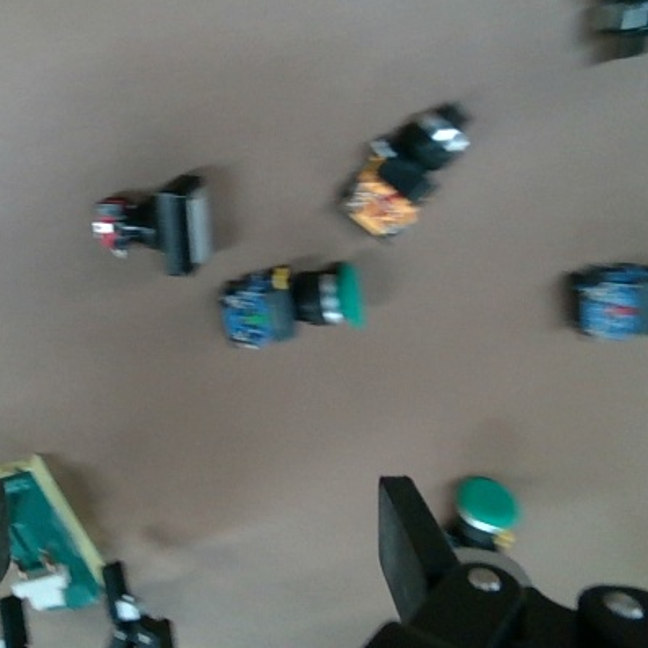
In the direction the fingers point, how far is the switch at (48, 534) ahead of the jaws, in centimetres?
26.0 centimetres
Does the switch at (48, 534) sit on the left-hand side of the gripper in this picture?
yes
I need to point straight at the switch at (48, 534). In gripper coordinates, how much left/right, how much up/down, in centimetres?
left: 11.8 centimetres and down: 16.4 centimetres
